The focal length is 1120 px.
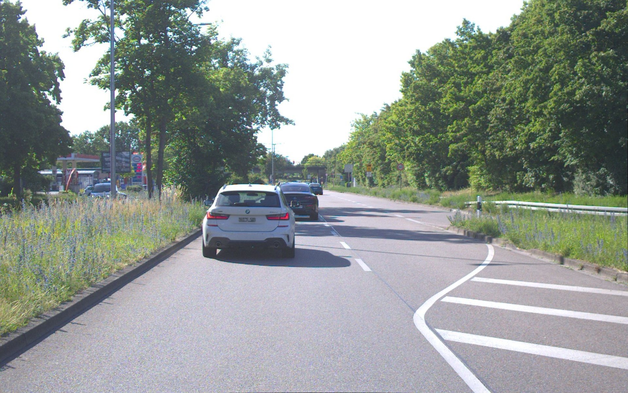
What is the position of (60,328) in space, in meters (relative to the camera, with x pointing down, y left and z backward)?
(1.35, 2.52, -11.23)

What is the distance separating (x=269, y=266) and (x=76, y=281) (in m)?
6.49

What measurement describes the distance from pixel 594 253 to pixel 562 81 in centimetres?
3482

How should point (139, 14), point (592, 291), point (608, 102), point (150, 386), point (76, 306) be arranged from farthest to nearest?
point (608, 102)
point (139, 14)
point (592, 291)
point (76, 306)
point (150, 386)

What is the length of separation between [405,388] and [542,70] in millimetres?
47922

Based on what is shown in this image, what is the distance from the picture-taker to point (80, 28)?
1676 inches

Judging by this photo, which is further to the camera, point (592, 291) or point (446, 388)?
point (592, 291)

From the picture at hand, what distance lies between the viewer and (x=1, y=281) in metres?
11.9

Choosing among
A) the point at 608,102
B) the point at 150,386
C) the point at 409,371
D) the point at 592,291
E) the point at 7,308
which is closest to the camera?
the point at 150,386

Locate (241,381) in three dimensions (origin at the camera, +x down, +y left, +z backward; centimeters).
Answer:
(142, 53, -850)

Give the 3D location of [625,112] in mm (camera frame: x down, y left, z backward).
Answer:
(-3493, -13838, -49429)

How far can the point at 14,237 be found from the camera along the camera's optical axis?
53.7ft

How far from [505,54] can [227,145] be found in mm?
21940

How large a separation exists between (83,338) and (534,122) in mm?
54184

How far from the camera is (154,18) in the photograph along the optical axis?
4094 cm

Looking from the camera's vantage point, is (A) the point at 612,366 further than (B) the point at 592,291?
No

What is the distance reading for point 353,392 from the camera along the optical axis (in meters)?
8.20

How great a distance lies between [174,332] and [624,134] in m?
42.7

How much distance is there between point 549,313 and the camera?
13.2 m

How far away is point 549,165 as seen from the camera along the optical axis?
200 ft

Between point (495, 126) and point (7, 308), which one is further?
point (495, 126)

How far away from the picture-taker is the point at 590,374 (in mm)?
9034

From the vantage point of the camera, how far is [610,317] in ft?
42.0
